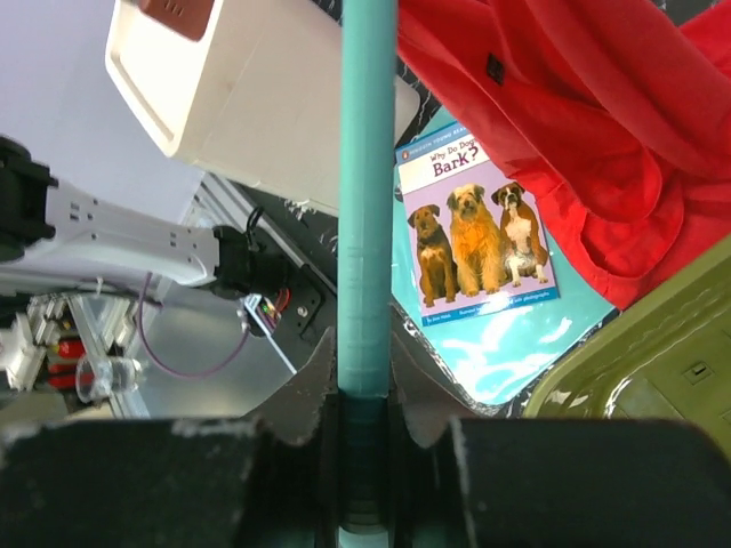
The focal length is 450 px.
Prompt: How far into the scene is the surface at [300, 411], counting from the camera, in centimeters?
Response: approx. 8.0 centimeters

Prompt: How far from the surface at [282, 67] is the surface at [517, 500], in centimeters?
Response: approx. 45.9 centimeters

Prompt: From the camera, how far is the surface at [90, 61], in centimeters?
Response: approx. 63.2 centimeters

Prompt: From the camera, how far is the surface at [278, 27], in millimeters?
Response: approx. 398 millimeters

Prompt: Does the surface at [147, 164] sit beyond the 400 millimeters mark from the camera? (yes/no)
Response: yes

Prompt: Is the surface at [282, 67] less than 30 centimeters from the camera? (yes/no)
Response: no

